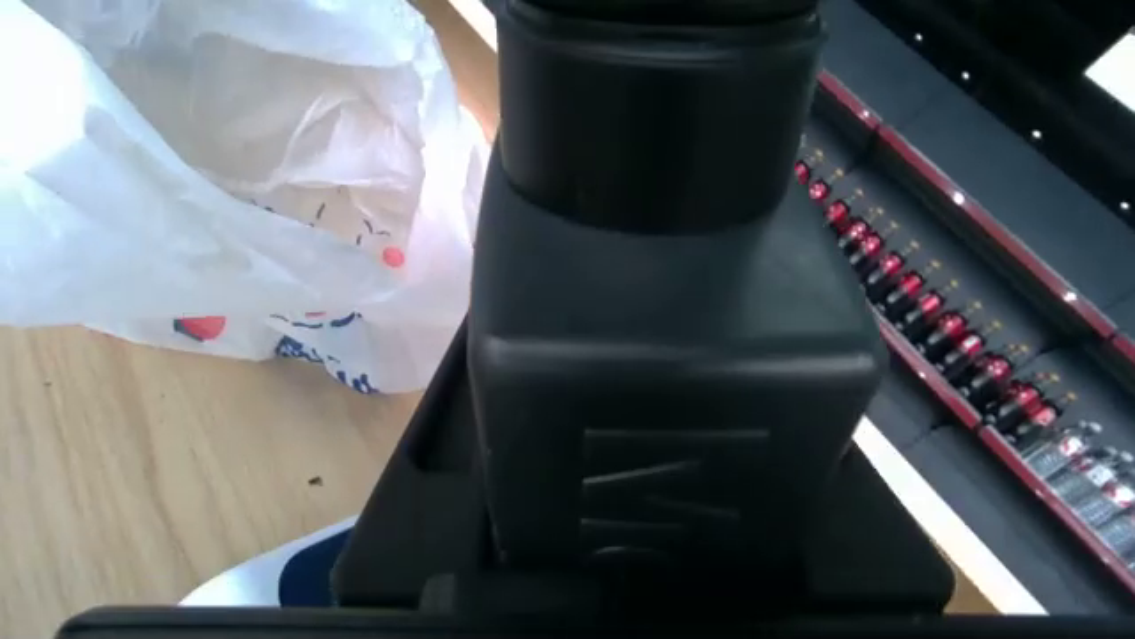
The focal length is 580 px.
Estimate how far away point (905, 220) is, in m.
2.043
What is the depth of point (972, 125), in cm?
209.1
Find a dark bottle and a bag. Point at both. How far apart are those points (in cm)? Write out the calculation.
Dark bottle: at (900, 299), depth ≈ 199.1 cm
Bag: at (242, 153), depth ≈ 34.1 cm
Difference across the image ≈ 133.7 cm
Depth difference = 199.1 - 34.1 = 165.0 cm
Straight-line distance = sqrt(difference across the image^2 + depth difference^2) = sqrt(133.7^2 + 165.0^2) = 212.4 cm
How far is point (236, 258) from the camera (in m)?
0.131
